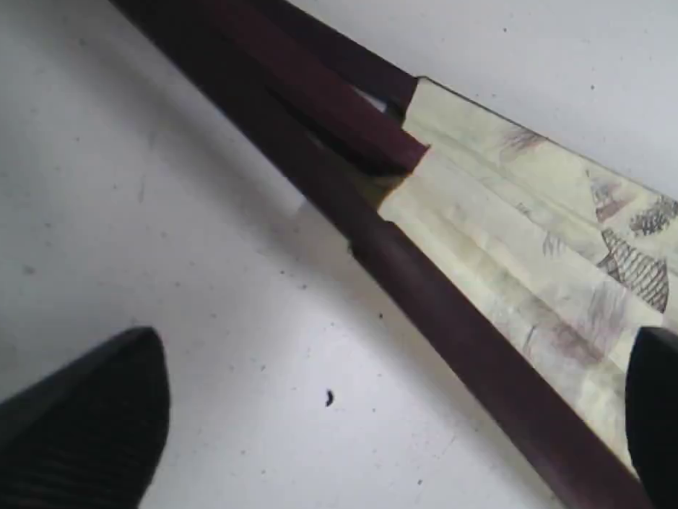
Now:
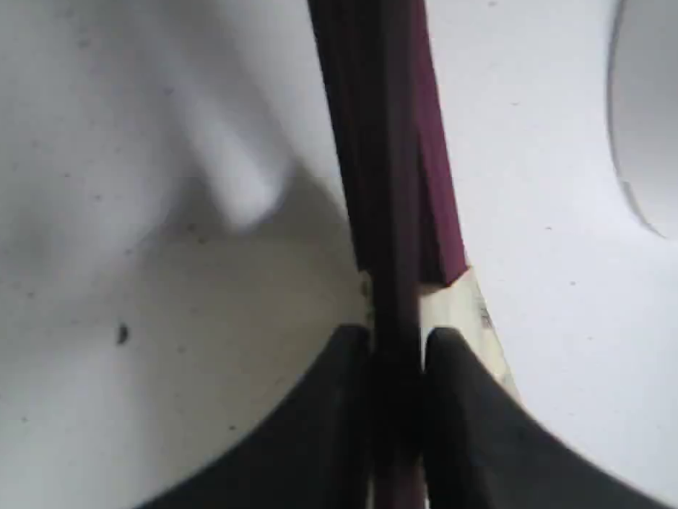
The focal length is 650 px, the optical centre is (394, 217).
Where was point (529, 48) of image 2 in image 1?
[638, 101]
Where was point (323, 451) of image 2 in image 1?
on the gripper
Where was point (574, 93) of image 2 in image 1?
out of view
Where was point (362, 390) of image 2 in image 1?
on the gripper
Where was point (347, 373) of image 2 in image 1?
on the gripper
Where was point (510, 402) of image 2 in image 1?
on the gripper
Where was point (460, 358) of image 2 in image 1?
on the gripper
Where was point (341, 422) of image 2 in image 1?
on the gripper
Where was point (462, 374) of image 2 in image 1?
on the gripper
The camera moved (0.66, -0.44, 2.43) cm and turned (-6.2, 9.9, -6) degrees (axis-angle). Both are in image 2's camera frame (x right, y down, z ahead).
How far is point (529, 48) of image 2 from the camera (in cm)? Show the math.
Same point in image 1: (638, 101)
Lens distortion: small
Corrected for the turn = (638, 101) rotated by (6.2, -9.9, 6) degrees = (535, 54)
Disparity in x = 535 - 529 = 6 px, too small to triangulate
Depth: about 22.1 cm
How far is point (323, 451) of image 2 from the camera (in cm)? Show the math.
Same point in image 1: it moves with the camera, so can't triangulate
Depth: about 7.3 cm
